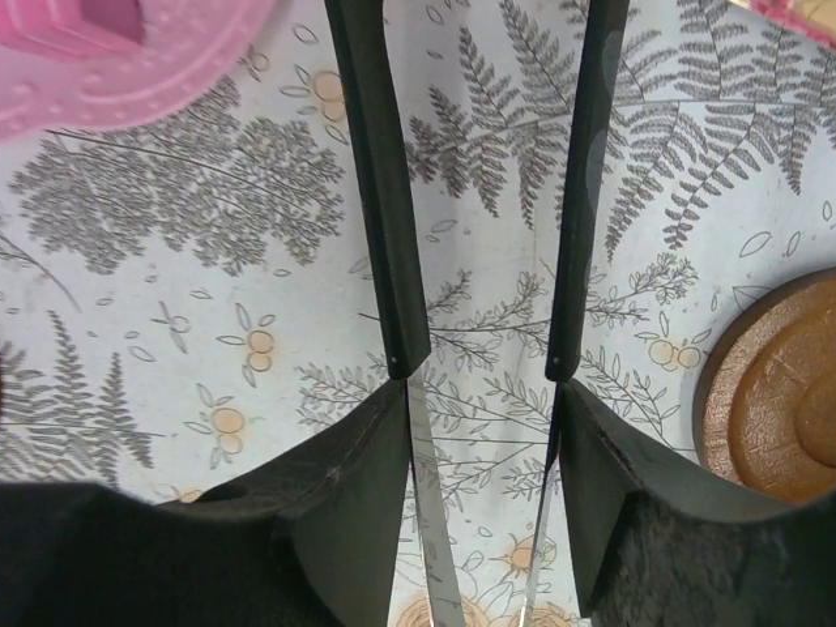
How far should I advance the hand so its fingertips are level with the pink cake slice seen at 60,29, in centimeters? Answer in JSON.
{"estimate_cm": 8.5}

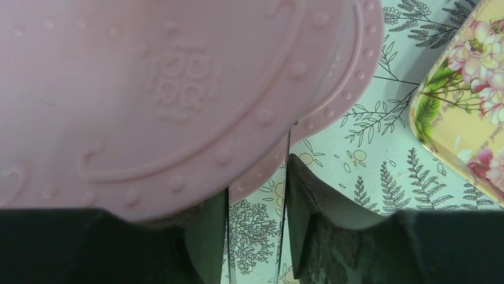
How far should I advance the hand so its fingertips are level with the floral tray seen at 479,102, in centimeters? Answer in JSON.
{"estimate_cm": 4.2}

